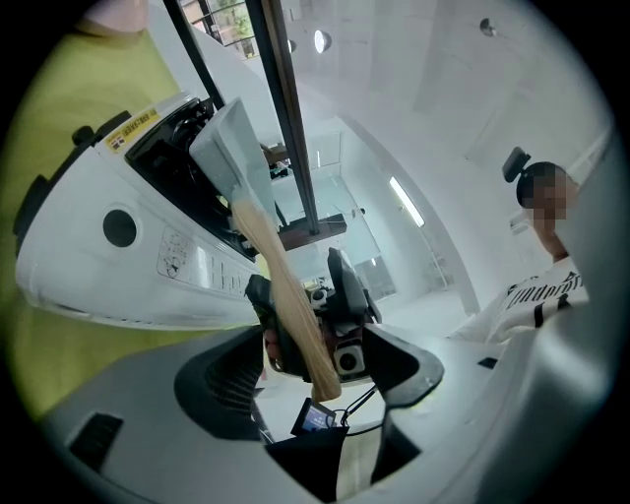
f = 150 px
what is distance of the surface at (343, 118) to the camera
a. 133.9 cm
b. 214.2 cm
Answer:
b
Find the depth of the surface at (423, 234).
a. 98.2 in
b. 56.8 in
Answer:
a
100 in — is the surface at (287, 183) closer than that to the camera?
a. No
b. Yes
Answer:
a
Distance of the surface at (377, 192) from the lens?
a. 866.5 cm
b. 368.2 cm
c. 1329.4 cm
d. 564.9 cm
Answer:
b
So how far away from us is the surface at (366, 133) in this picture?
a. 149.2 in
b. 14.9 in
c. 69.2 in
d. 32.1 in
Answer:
c
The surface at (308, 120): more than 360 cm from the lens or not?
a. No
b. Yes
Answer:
a
